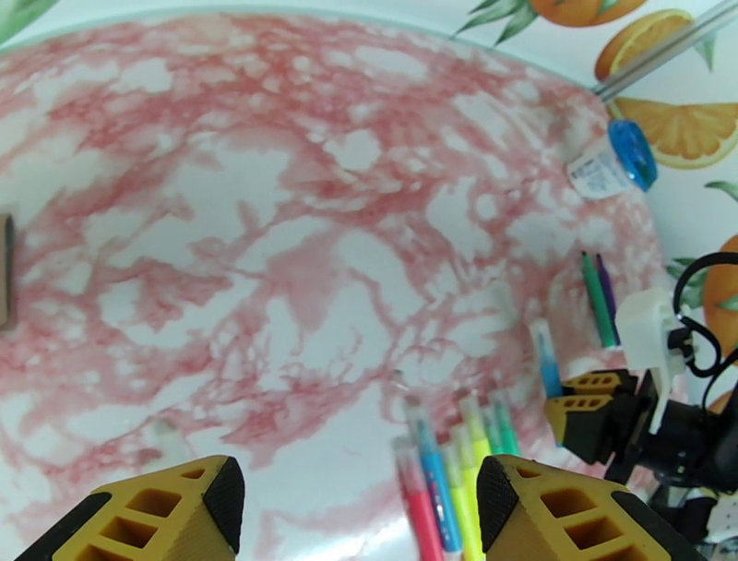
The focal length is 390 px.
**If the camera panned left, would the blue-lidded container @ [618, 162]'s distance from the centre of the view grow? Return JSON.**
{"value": "yes"}

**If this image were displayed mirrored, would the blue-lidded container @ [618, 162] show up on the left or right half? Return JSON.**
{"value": "left"}

